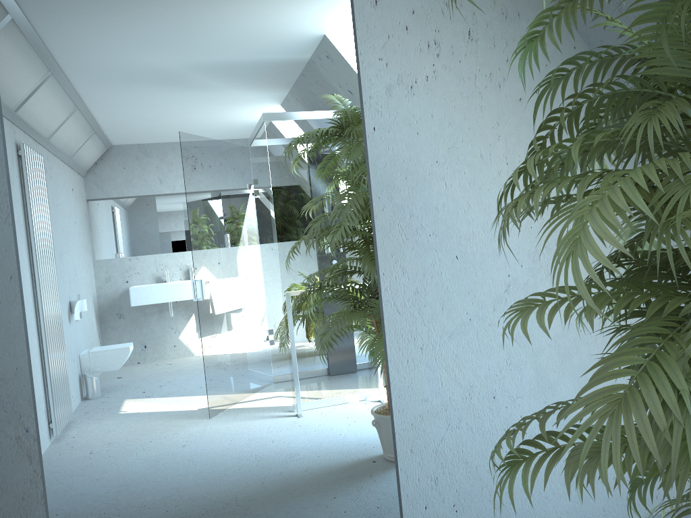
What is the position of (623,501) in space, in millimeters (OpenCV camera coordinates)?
(1061, 925, 2281)

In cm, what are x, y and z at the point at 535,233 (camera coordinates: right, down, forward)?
(69, -9, 218)

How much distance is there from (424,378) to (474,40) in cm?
120

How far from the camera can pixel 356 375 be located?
79.6 inches

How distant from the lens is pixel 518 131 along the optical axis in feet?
7.07

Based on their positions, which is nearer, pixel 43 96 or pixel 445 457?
pixel 43 96

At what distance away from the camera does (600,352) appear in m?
2.25

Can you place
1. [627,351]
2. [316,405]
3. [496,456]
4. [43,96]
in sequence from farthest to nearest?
[496,456]
[316,405]
[43,96]
[627,351]

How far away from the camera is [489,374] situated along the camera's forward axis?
213 centimetres

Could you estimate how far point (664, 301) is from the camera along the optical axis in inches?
40.0

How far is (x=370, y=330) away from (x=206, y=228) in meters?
0.64

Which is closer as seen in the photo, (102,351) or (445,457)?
(102,351)

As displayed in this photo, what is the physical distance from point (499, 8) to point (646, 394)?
5.55 ft

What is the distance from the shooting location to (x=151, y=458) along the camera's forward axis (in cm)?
185

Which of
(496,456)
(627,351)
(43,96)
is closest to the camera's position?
(627,351)

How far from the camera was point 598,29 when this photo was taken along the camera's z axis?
83.9 inches

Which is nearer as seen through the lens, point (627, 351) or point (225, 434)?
point (627, 351)

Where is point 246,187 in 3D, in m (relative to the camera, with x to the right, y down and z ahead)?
(-0.32, -0.23, 1.92)

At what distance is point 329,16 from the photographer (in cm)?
199

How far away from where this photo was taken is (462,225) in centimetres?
210

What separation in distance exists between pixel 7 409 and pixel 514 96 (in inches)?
76.1

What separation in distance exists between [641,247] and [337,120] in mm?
1070

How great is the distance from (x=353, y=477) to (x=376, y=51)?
56.6 inches
